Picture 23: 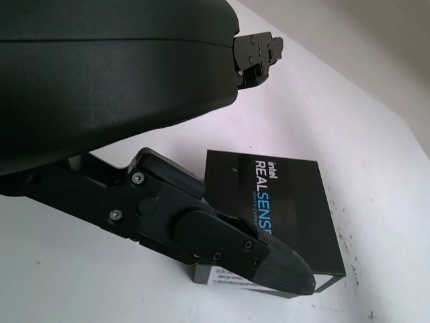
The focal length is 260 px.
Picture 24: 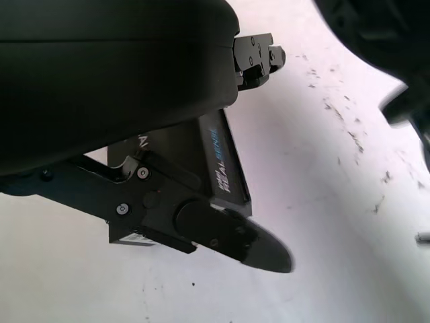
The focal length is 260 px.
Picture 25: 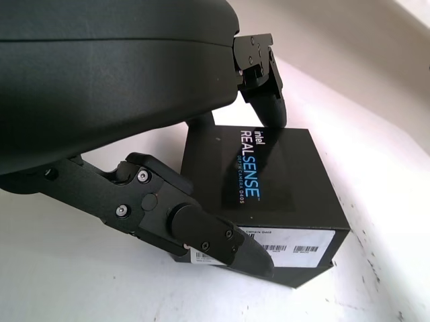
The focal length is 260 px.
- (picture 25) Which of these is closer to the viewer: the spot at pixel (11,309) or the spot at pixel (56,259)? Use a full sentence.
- Of the two, the spot at pixel (11,309) and the spot at pixel (56,259), the one nearest the camera is the spot at pixel (11,309).
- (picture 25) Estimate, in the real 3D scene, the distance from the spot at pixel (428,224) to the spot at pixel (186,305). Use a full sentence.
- The distance of the spot at pixel (428,224) from the spot at pixel (186,305) is about 0.432 meters.
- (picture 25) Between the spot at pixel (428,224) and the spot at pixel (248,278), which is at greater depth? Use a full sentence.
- As for the spot at pixel (428,224) and the spot at pixel (248,278), the farther away is the spot at pixel (428,224).
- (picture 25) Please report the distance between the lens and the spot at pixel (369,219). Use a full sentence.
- The distance from the camera to the spot at pixel (369,219) is 0.330 meters.
